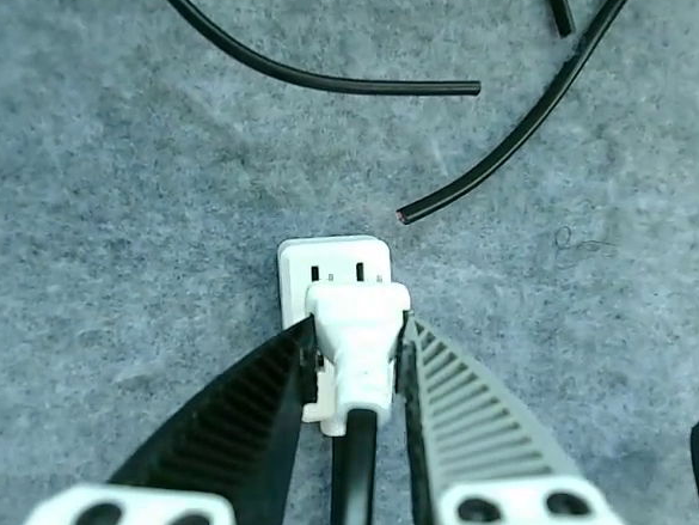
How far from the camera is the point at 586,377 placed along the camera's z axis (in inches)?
7.10

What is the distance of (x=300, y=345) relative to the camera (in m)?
0.12

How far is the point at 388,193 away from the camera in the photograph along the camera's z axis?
0.16 m

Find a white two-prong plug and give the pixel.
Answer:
[357,360]

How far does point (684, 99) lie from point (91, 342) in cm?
20.0

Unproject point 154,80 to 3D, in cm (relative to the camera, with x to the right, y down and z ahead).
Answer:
(-5.2, -4.9, 14.7)

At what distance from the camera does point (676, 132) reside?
0.590 ft

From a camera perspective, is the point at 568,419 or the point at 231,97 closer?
the point at 231,97

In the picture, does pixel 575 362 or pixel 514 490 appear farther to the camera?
pixel 575 362

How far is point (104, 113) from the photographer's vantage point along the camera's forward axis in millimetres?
145

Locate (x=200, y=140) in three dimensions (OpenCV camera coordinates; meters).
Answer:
(-0.041, -0.034, 0.150)

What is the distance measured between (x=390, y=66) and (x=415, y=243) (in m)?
0.05

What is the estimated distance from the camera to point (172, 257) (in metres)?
0.15

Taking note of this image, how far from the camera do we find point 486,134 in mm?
166

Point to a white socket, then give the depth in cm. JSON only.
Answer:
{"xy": [335, 258], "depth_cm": 14.4}

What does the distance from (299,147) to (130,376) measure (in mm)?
79

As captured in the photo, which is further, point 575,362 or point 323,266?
point 575,362

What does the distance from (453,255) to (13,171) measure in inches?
4.88

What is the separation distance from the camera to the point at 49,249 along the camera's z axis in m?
0.14
